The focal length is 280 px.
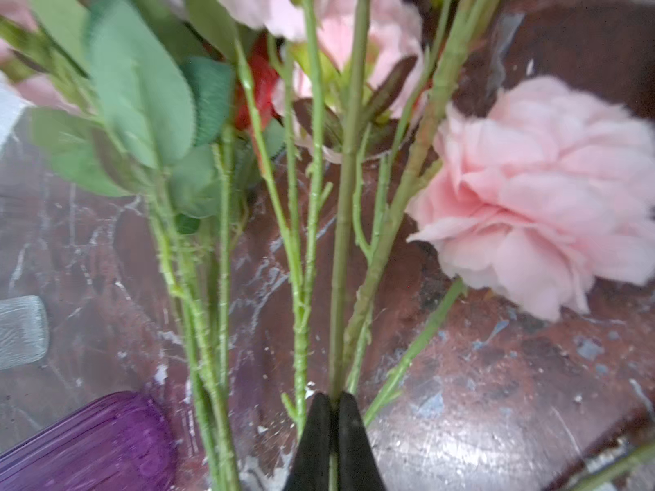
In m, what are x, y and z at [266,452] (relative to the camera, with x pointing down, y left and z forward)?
(0.135, 0.042, 0.192)

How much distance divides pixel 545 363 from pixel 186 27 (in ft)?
0.688

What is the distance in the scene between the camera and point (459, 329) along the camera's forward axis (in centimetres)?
13.2

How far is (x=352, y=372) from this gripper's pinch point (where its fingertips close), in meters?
0.066

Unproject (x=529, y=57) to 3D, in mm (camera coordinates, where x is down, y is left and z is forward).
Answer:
(-74, -85, 116)

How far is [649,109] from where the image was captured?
3.94 inches

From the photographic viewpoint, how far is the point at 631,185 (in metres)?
0.071

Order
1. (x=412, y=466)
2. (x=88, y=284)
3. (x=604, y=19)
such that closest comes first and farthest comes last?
(x=604, y=19) → (x=412, y=466) → (x=88, y=284)

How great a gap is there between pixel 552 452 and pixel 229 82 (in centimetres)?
20.1

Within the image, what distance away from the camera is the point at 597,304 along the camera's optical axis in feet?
0.354

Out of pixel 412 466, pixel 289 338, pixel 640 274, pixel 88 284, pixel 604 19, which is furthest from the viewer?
pixel 88 284

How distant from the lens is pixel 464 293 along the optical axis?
131 mm

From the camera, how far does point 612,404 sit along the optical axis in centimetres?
10.6

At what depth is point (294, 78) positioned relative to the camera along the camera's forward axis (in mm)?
128

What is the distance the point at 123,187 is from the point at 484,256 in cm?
14.3

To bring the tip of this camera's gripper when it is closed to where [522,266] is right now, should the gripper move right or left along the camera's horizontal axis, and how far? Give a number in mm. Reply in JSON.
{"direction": "right", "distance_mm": 58}

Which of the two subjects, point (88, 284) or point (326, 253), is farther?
point (88, 284)

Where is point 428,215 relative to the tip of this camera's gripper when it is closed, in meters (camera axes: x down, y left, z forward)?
(-0.061, -0.036, 0.003)

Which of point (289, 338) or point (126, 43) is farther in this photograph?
point (289, 338)

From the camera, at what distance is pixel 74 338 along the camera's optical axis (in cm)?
33.7

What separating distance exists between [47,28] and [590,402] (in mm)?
298

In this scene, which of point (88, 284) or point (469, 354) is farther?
point (88, 284)

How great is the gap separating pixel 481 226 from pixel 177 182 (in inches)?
5.05

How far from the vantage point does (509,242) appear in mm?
82

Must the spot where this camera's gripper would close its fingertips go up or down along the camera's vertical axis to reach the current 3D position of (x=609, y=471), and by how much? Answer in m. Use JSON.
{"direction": "down", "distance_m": 0.032}

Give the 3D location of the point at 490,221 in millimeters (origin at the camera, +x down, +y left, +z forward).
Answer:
(-7, -52, 87)

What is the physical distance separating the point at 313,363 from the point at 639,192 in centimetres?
15.8
